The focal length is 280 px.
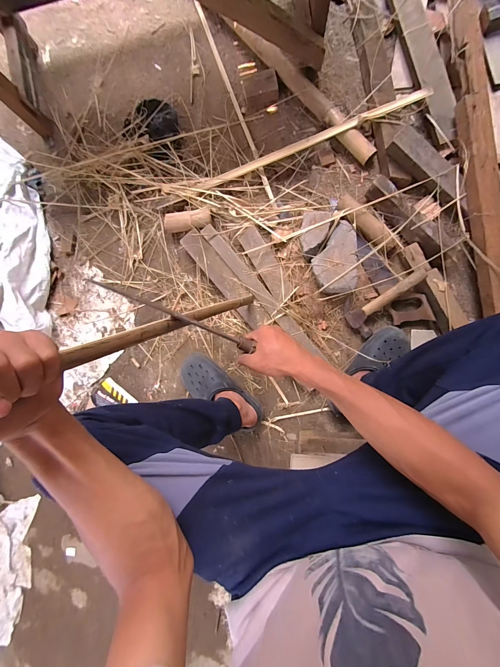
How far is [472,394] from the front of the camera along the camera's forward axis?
0.361m

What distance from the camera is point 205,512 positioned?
1.271 ft

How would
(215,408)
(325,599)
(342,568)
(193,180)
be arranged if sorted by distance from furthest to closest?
1. (193,180)
2. (215,408)
3. (342,568)
4. (325,599)

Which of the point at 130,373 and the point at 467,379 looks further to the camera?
the point at 130,373

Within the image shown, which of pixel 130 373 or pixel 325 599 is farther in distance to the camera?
pixel 130 373

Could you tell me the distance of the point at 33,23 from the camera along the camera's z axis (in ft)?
2.991

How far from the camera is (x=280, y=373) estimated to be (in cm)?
42.1

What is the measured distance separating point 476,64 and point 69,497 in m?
1.133

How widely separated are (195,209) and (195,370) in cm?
47.0

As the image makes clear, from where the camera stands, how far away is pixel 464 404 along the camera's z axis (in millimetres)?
364

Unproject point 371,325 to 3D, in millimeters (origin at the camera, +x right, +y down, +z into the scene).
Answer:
(343, -23, 788)

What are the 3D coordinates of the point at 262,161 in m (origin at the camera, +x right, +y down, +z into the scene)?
(0.036, -0.499, 0.810)

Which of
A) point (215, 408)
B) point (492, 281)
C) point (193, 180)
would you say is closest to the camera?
point (215, 408)

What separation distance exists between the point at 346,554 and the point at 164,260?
31.75 inches

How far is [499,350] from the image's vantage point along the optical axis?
0.365 m

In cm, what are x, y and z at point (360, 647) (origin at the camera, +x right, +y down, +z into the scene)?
(8.7, 24.7, 22.0)

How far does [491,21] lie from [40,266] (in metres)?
1.379

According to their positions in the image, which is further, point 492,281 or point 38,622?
point 38,622

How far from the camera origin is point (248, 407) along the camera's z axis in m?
0.743

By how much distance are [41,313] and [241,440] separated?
28.12 inches

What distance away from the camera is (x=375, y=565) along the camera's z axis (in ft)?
0.957

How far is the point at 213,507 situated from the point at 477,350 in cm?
43.5

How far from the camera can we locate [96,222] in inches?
34.38
